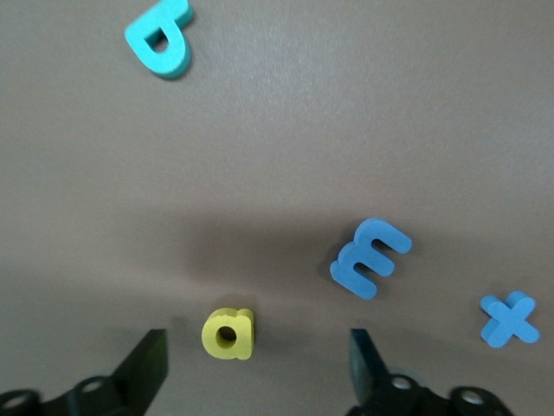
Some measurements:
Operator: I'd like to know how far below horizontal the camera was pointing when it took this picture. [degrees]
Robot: 82
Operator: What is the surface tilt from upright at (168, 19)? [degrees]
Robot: 83
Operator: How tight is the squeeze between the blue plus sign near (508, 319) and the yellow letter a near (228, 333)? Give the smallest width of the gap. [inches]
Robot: 4
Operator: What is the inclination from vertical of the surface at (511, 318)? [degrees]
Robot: 86
